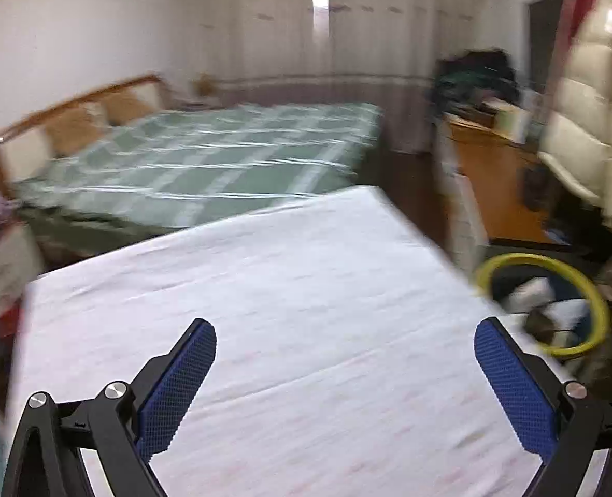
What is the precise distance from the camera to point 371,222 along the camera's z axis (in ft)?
1.571

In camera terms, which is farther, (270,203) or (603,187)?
(270,203)

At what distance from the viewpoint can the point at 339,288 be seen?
0.379 m

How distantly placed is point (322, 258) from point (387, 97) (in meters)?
2.836

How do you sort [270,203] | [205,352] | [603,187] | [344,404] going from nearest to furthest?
[205,352], [344,404], [603,187], [270,203]

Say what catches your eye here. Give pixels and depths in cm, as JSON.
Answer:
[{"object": "bin", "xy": [598, 304], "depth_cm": 33.9}, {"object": "white-clothed table", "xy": [293, 309], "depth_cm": 35.7}]

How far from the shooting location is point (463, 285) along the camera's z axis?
35.7cm

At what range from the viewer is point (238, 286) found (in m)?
0.397

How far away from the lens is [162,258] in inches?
17.25

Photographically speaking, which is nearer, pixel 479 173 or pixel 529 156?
pixel 479 173

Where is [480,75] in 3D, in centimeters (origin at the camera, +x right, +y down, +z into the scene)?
(124.7, -126.7, 181.6)

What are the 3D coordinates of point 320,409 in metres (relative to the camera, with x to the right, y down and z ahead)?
(0.010, 0.141, 0.253)

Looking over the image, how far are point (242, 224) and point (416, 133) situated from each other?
2.823m

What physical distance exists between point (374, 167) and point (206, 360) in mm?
1746

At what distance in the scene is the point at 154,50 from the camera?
2.497 meters

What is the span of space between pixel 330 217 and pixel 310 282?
13.7cm

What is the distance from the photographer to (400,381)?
0.874ft

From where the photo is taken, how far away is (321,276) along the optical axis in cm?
40.0
